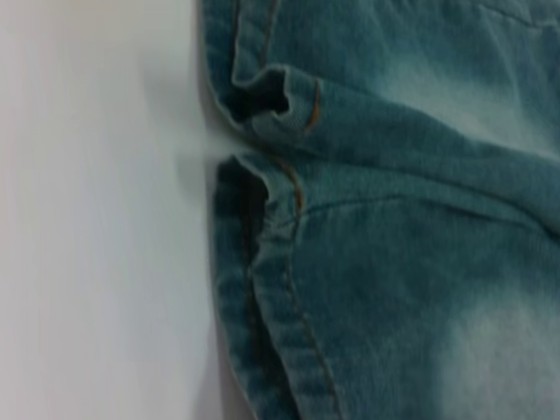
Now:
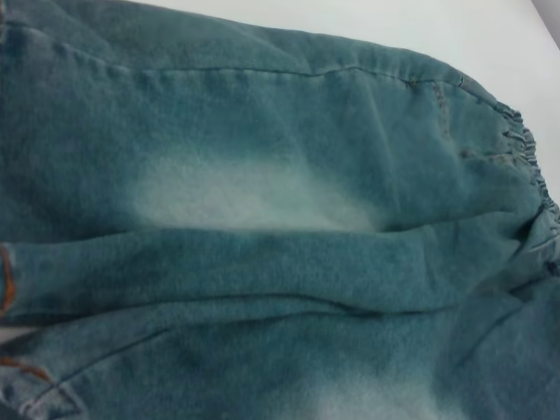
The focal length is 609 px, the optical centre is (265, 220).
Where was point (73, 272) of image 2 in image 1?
[355, 117]
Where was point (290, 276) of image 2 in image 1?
[514, 181]
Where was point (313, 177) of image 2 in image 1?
[523, 116]
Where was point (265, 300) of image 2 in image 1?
[487, 199]
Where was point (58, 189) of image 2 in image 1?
[328, 62]
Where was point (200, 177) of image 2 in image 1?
[431, 88]
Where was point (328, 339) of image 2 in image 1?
[531, 254]
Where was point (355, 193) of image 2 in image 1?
[558, 142]
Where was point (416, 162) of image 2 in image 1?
out of view
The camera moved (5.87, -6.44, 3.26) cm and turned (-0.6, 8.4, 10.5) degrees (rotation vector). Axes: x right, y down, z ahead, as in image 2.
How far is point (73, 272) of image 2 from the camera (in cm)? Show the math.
In image 1: (355, 117)
Lens distortion: small
Corrected for the turn = (355, 117) rotated by (0.6, -8.4, -10.5) degrees = (245, 105)
Parallax in x = 245 - 73 = 172 px
Pixels from centre = 245 - 265 = -20 px
Depth = (focal length × move right - pixels from centre × move ahead) / parallax = (609 × 5.87 - (-20) × 3.26) / 172 = (3574.83 - (-65.2)) / 172 = 3640.03 / 172 = 21.2 cm
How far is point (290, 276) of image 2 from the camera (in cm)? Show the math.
In image 1: (514, 181)
Lens distortion: small
Corrected for the turn = (514, 181) rotated by (0.6, -8.4, -10.5) degrees = (405, 142)
Parallax in y = 142 - 276 = -134 px
Pixels from centre = 142 - 220 = -78 px
Depth = (focal length × move down - pixels from centre × move ahead) / parallax = (609 × (-6.44) - (-78) × 3.26) / (-134) = (-3921.96 - (-254.28)) / (-134) = -3667.68 / (-134) = 27.4 cm
